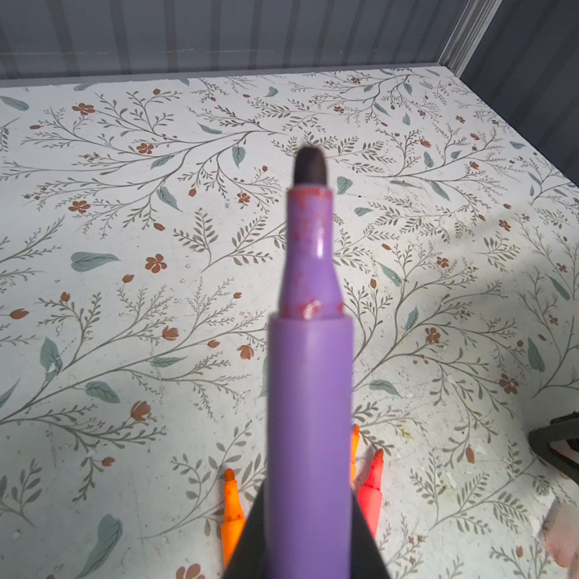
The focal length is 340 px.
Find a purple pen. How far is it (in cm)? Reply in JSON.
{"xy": [310, 366], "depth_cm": 5.3}
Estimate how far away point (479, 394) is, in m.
0.285
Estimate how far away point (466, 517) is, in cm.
23.2
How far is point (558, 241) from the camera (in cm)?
42.7
